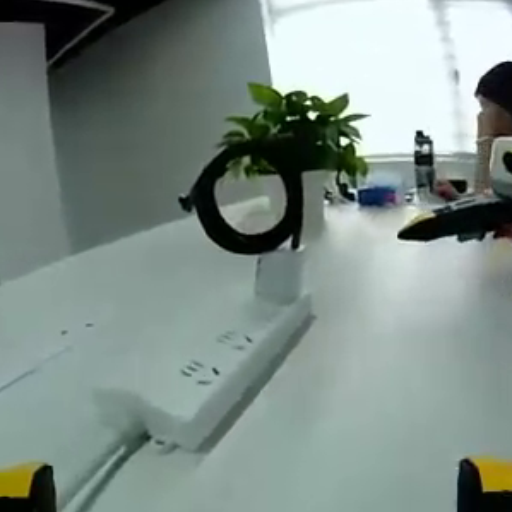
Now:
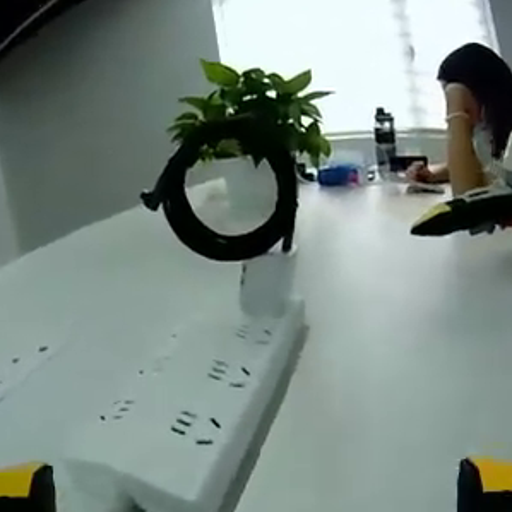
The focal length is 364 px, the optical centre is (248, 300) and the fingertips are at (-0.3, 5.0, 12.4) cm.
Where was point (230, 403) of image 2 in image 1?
[231, 359]
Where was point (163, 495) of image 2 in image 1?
[166, 416]
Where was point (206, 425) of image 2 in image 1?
[208, 372]
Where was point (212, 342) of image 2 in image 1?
[224, 320]
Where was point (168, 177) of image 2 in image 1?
[202, 183]
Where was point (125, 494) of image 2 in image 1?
[137, 419]
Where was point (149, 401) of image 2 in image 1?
[166, 353]
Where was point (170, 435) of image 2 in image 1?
[178, 375]
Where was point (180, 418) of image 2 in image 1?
[189, 365]
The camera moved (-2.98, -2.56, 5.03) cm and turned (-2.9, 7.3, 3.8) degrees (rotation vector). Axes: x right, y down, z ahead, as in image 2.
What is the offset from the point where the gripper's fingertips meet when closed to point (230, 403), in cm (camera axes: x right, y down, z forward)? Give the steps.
Match in image 1: (231, 359)
Lens distortion: small
Corrected for the turn = (231, 359) rotated by (2.9, -7.3, -3.8) degrees = (188, 343)
Shift in y = 343 − 403 = -60 px
Pixels from centre = 343 − 300 = 43 px
Depth = (focal length × move down − pixels from centre × move ahead) / shift = (364 × (-2.56) − 43 × 5.03) / (-60) = (-931.84 − 216.29) / (-60) = -1148.13 / (-60) = 19.1 cm
Right of the camera ≈ -1.0 cm
Down from the camera ≈ 5.6 cm
From the fingertips = (right, down, depth) − fingertips = (-1.0, 5.6, 19.1) − (-0.3, 5.0, 12.4) = (-0.7, 0.6, 6.7) cm
If I closed now, would that point be between the fingertips? no
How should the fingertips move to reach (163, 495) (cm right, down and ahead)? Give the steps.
Match in image 1: (166, 416)
Lens distortion: too large to triangulate
Depth by eye ≈ 13.8 cm
Right of the camera ≈ -3.7 cm
Down from the camera ≈ 8.4 cm
From the fingertips = (right, down, depth) − fingertips = (-3.7, 8.4, 13.8) − (-0.3, 5.0, 12.4) = (-3.4, 3.4, 1.4) cm
If I closed now, would that point be between the fingertips? no
